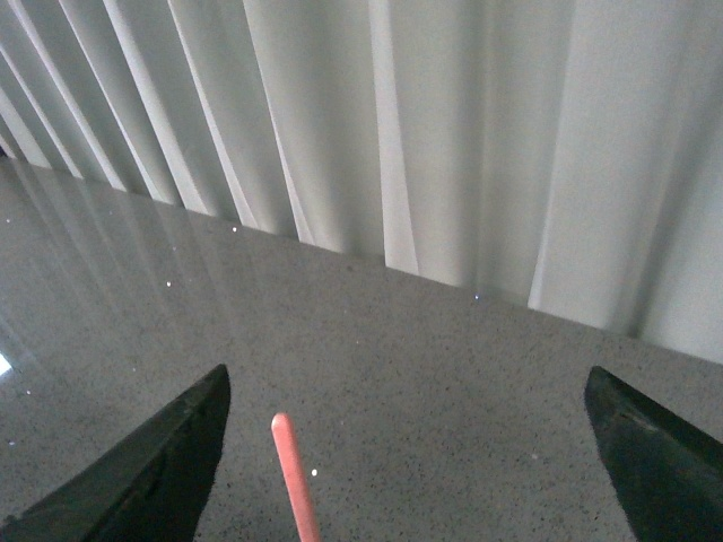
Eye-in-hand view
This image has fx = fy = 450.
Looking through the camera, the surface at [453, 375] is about 44.8 centimeters away.
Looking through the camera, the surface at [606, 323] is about 48.1 centimeters away.
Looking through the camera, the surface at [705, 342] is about 42.4 centimeters away.
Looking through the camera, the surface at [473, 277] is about 58.4 centimeters away.
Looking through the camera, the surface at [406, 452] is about 38.4 centimeters away.
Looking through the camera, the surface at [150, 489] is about 7.0 centimeters away.
